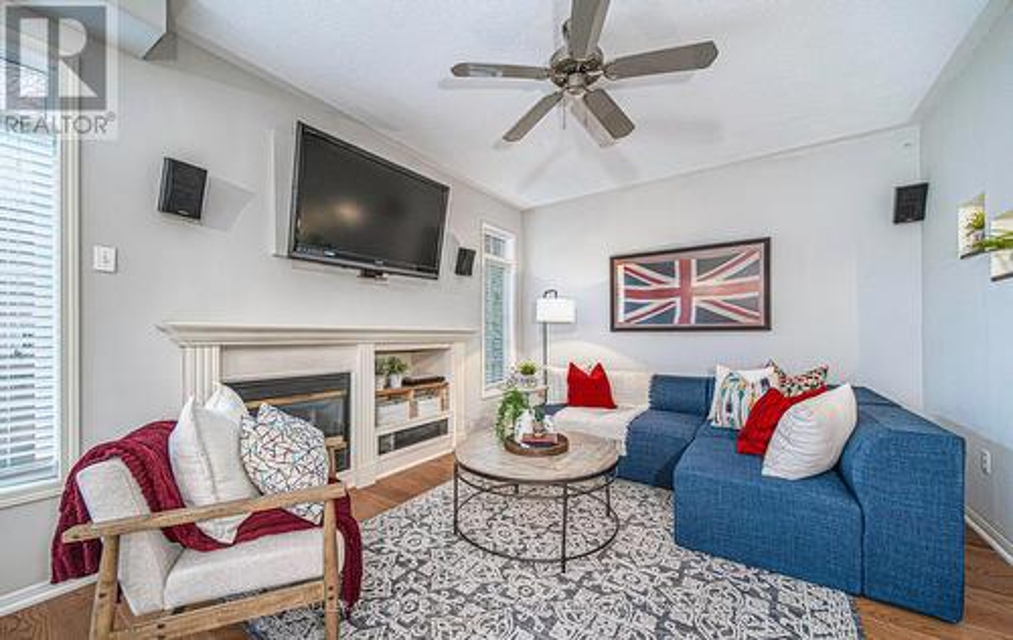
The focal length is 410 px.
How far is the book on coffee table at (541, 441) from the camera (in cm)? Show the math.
Endpoints: (521, 441), (557, 440)
True size: about 21.0 cm
Size in the image = sqrt((557 - 521)^2 + (441 - 440)^2) = 36 px
Distance from the camera = focal length * true size / size in the image = 410 * 21.0 / 36 = 239.2 cm
